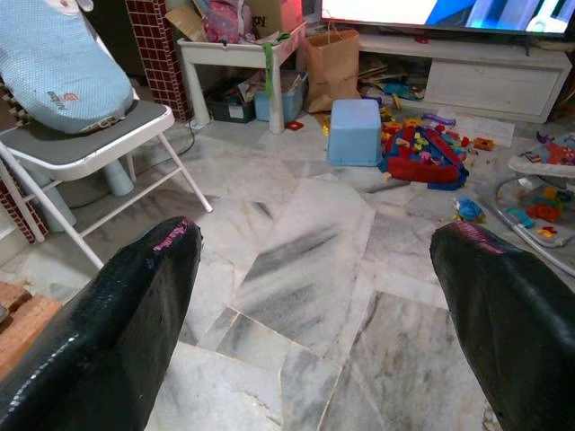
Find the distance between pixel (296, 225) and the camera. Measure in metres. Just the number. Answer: 1.256
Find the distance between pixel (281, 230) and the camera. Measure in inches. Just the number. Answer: 48.9
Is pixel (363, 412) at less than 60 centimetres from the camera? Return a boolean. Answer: false
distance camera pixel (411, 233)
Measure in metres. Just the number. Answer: 1.214
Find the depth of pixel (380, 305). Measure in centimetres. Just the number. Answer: 100.5
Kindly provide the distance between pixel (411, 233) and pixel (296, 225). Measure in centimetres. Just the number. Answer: 38.8
